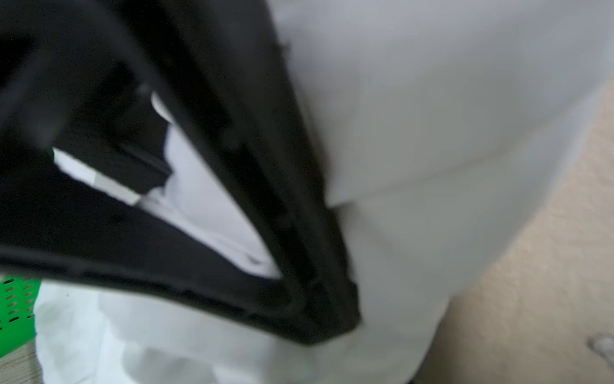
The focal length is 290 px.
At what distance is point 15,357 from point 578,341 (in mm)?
682

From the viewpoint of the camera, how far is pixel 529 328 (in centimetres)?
6.6

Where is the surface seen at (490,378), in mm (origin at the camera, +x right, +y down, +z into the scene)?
(48, 45, 74)

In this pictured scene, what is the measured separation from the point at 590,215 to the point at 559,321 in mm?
24

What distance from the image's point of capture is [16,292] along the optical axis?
305mm

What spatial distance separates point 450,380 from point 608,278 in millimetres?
47

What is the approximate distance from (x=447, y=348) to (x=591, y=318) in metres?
0.034

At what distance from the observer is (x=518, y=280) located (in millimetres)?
66

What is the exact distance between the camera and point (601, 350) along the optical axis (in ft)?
0.191

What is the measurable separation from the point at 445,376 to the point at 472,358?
0.034 ft

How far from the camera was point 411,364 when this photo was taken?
7.1cm

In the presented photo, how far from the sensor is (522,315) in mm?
67

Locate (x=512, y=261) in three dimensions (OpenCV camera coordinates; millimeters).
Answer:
(50, 15, 67)

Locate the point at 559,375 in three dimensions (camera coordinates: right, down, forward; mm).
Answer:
(59, 40, 64)

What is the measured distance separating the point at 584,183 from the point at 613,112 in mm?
14

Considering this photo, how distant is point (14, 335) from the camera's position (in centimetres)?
31.1

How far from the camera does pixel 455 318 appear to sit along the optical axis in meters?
0.077

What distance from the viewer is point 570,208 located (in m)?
0.058
